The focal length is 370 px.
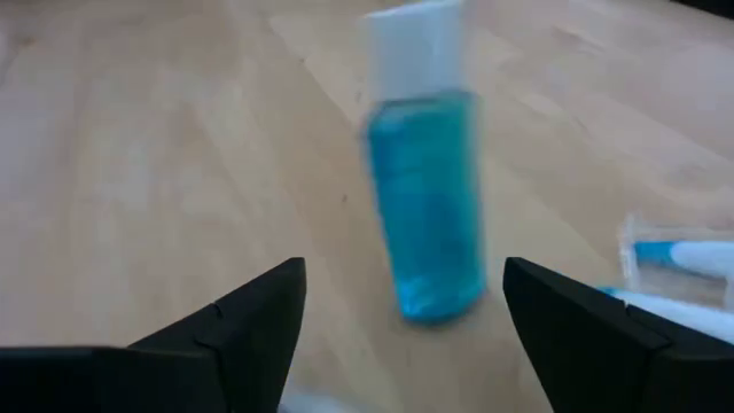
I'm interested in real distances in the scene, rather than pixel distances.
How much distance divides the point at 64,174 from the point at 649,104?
0.322 meters

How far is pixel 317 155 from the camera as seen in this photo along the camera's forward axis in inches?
7.47

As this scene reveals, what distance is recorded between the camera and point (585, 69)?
0.784 feet

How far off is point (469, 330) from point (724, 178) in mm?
147

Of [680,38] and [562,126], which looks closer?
[562,126]

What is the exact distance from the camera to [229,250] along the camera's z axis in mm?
151

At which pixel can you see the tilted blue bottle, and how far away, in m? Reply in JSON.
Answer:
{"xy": [428, 230], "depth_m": 0.111}

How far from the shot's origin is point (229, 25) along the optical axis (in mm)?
314

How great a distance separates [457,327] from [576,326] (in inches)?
2.14

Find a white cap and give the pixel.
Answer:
[420, 52]

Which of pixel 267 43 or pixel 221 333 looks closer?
pixel 221 333

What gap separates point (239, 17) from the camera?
0.325 meters

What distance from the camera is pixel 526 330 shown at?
0.093 metres

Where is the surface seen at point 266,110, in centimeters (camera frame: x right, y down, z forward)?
(-6.1, -5.8, 22.1)

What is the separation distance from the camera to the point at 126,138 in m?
0.207

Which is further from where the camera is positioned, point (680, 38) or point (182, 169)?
point (680, 38)

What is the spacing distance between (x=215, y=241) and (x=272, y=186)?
37mm

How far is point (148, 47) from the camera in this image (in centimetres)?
29.0

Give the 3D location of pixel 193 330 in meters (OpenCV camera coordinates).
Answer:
(-0.030, 0.021, 0.062)
